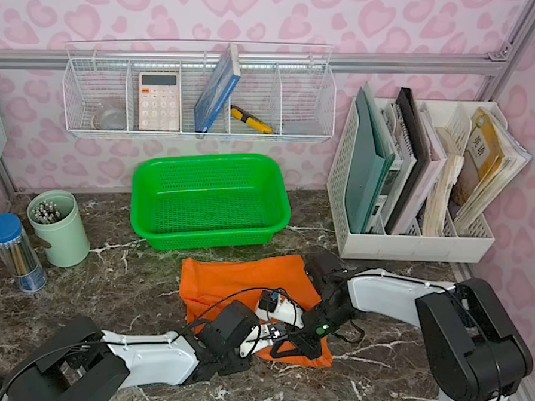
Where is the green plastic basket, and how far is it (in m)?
(187, 201), 1.208 m
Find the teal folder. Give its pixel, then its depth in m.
(371, 166), 0.882 m
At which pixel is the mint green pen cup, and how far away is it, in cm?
(55, 212), 95.4 cm
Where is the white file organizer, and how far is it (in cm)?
(384, 177), 88.3 cm
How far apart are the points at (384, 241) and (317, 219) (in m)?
0.188
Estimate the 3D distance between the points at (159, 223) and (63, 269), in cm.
26.2
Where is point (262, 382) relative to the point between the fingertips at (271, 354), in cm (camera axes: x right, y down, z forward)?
-2.1, 5.1, -1.4
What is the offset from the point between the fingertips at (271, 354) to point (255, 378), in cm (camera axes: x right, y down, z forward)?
-3.4, 4.6, -0.9
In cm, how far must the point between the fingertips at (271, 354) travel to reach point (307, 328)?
11.5
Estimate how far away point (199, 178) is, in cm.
121.5
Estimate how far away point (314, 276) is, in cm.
85.4
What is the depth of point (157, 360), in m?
0.579
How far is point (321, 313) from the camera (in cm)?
82.6
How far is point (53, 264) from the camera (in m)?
1.083
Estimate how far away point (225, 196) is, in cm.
121.7
